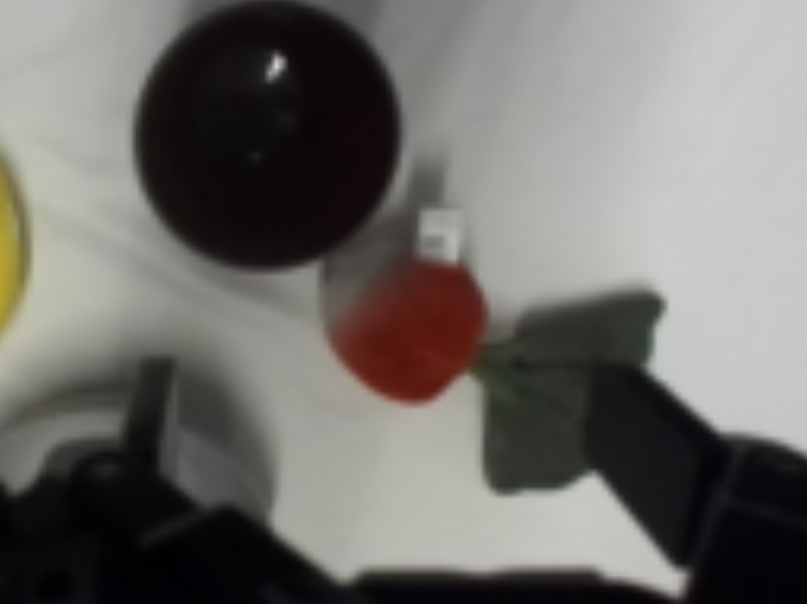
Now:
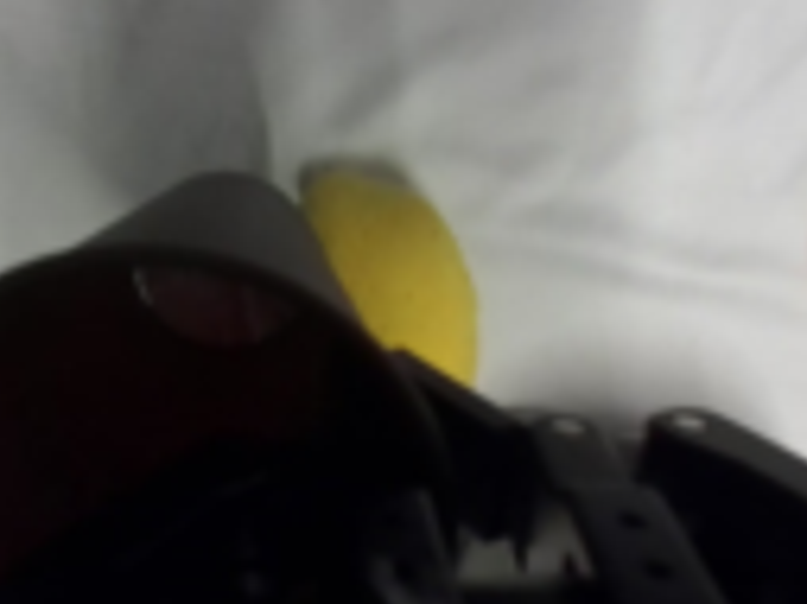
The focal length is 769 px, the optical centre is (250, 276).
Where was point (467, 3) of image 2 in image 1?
[70, 42]
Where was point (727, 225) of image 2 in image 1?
hidden
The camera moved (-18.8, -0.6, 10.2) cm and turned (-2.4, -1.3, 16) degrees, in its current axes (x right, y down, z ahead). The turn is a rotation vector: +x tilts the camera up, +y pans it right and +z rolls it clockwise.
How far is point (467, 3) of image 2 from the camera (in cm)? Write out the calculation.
In image 1: (70, 42)
Lens distortion: small
With the camera's turn undone = (70, 42) rotated by (2.4, 1.3, -16) degrees = (24, 65)
Parallax in x = 24 − 467 = -443 px
Pixels from centre = 24 − 250 = -226 px
Depth = (focal length × move right − pixels from centre × move ahead) ÷ parallax = (769 × (-18.8) − (-226) × 10.2) ÷ (-443) = (-14457.2 − (-2305.2)) ÷ (-443) = -12152 ÷ (-443) = 27.4 cm
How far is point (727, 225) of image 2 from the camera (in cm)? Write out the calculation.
In image 1: hidden, so can't triangulate
Estimated depth ≈ 31.3 cm
